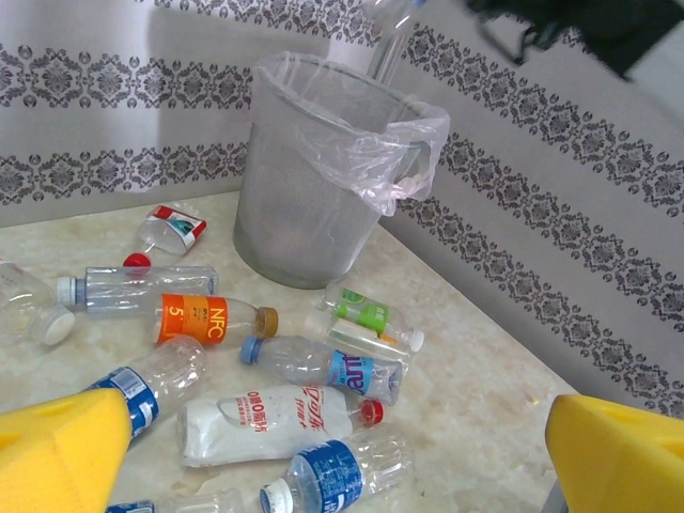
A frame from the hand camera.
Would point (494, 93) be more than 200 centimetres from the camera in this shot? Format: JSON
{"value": false}

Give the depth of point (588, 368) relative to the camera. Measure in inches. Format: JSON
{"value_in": 29}

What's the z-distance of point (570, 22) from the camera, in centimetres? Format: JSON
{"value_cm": 34}

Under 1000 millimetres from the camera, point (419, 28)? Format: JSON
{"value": true}

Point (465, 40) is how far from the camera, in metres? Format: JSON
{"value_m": 0.74}

